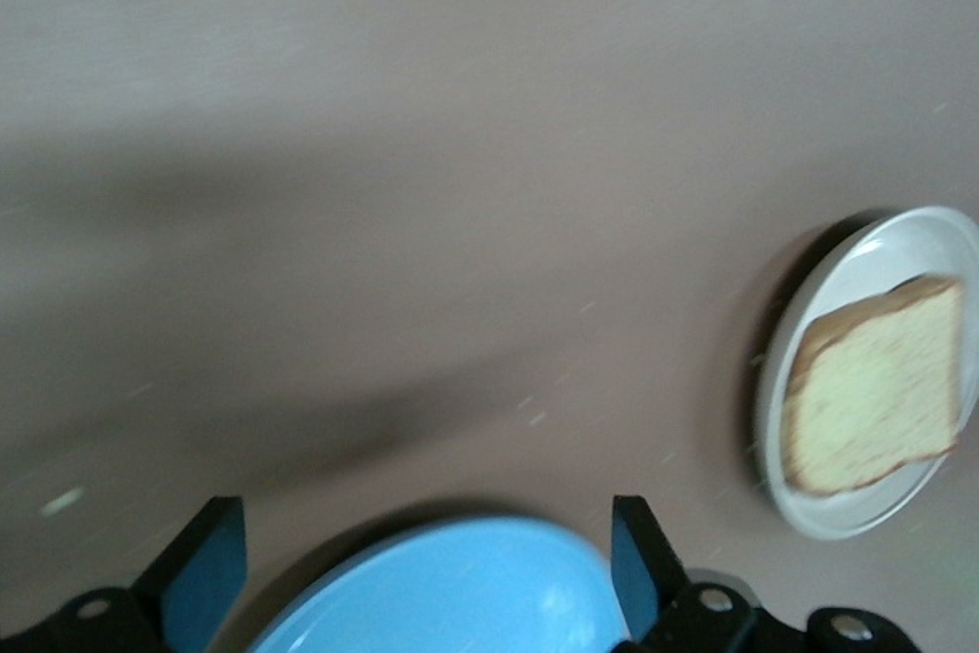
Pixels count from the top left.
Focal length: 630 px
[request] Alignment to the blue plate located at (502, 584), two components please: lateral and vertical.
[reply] The lateral and vertical move bringing the gripper in line with the blue plate is 2.5 centimetres right and 9.2 centimetres down.
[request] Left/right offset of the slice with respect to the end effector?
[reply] To line the gripper up with the slice, it needs to move 24.5 centimetres right.
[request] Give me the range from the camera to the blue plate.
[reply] The picture puts the blue plate at a depth of 28.7 centimetres.
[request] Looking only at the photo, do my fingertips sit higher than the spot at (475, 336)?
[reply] No.
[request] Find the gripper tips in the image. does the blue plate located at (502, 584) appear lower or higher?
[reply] In the image, the blue plate located at (502, 584) appears lower than the gripper tips.
